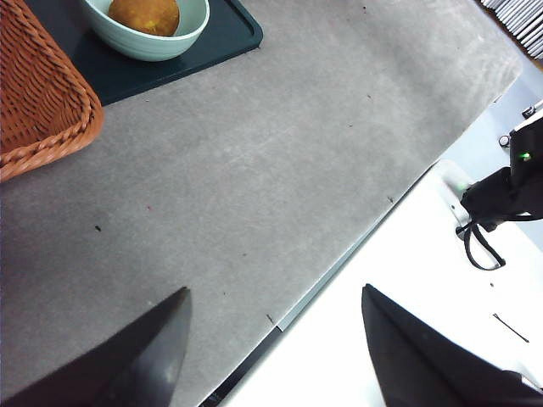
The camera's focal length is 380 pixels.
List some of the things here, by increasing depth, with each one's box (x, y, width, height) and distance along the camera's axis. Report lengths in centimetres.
1. brown wicker basket: [0, 0, 104, 181]; 29.7 cm
2. light green bowl: [81, 0, 129, 61]; 39.1 cm
3. dark green tray: [26, 0, 237, 105]; 46.7 cm

